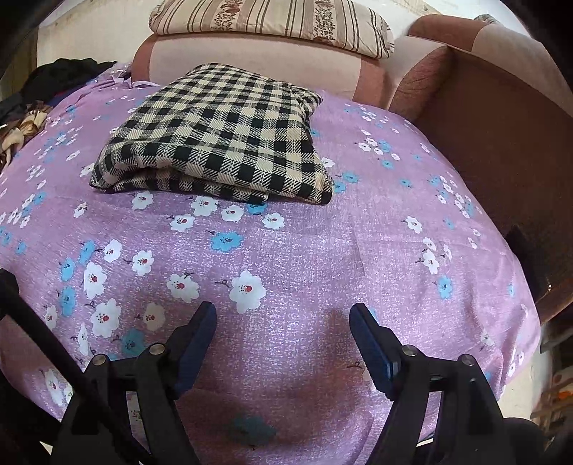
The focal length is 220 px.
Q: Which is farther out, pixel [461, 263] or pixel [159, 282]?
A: Pixel [461, 263].
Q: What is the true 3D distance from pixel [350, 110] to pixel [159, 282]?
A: roughly 470 mm
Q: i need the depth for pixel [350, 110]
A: Roughly 393 mm from the viewpoint.
